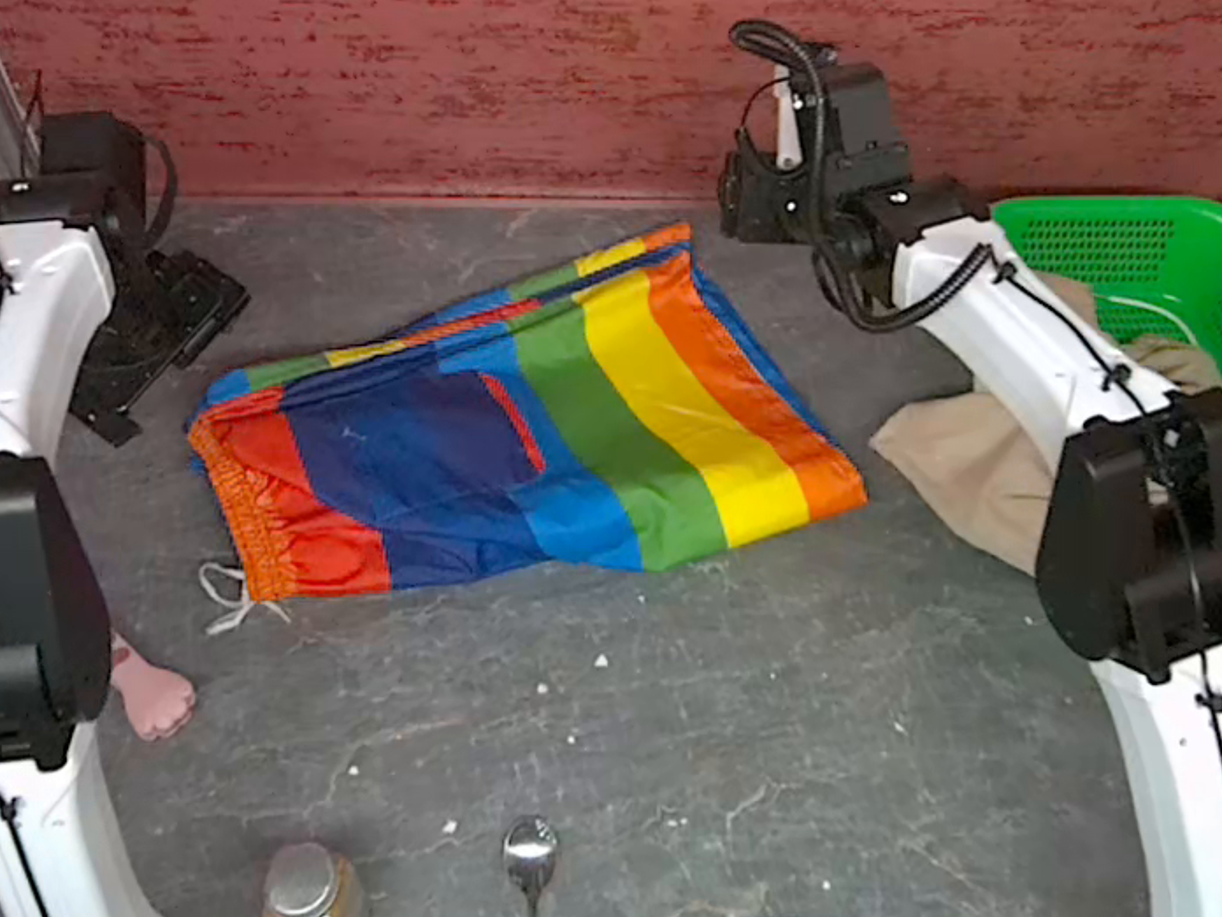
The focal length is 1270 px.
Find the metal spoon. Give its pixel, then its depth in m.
(534, 849), 0.844 m
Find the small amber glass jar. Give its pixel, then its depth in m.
(316, 907), 0.723 m
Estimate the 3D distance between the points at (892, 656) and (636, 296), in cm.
37.6
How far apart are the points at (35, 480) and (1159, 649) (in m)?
0.524
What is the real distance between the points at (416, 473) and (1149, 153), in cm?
78.3
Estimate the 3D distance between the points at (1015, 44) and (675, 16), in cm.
30.7
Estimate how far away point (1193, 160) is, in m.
1.239
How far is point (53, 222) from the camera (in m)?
0.665
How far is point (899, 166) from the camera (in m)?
0.823
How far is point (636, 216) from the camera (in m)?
1.246
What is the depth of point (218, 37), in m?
1.118
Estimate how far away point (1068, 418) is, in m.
0.642
